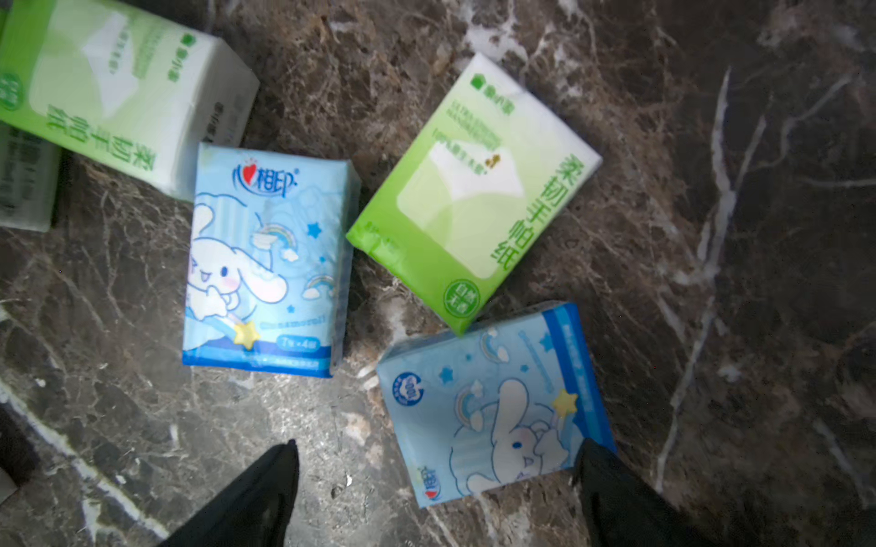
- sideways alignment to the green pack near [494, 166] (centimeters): right: 2
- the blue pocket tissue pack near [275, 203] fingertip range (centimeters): 9
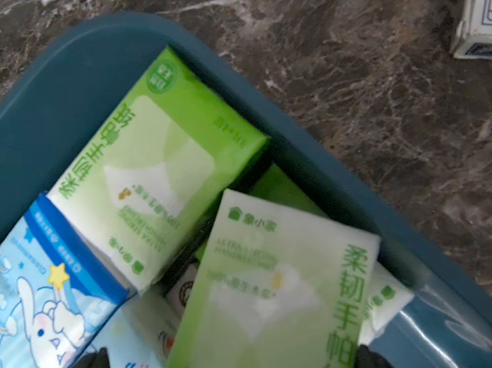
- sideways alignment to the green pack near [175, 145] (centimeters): left: 2
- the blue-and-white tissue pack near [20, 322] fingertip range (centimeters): 9
